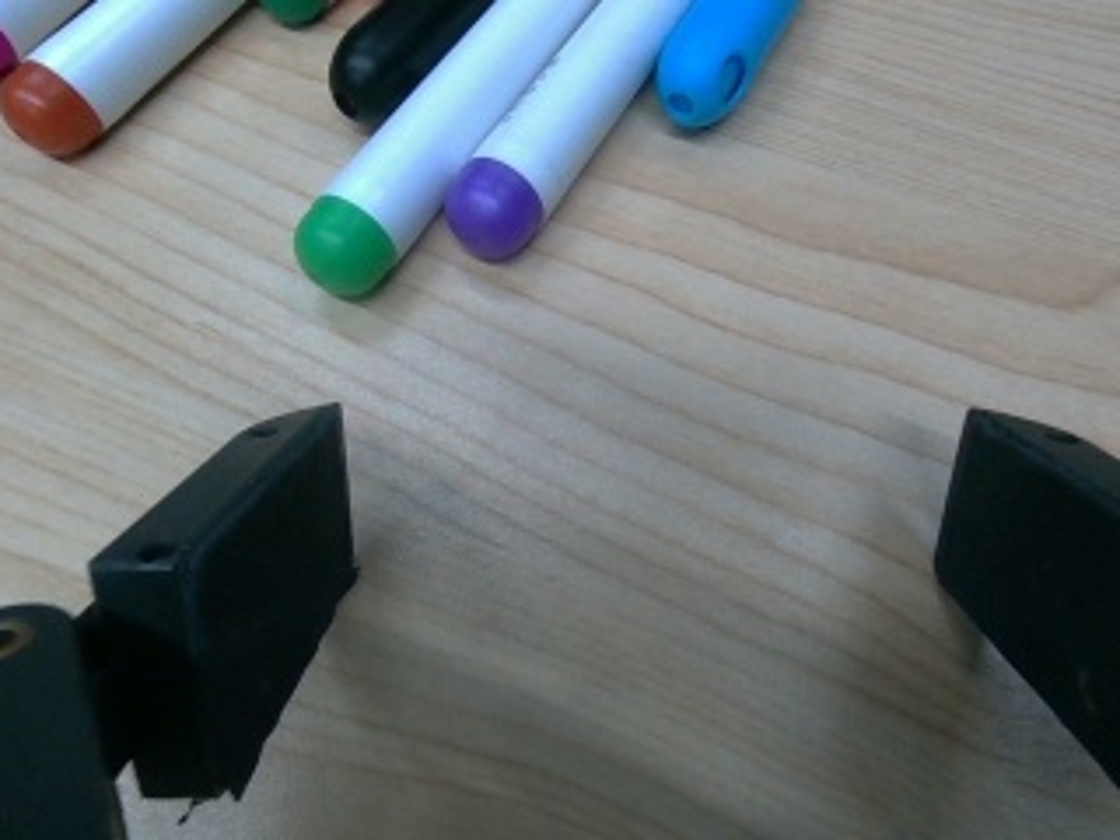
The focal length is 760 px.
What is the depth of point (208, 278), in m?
0.127
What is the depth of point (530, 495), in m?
0.108
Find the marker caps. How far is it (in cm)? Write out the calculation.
Pixel: (425, 155)
Edges: (406, 101), (471, 155)
Size in pixels = sqrt((471 - 406)^2 + (155 - 101)^2) = 85 px
Real size: about 1.4 cm
Distance = focal length * real size / size in pixels = 760 * 1.4 / 85 = 12.5 cm
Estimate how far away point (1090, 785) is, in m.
0.091
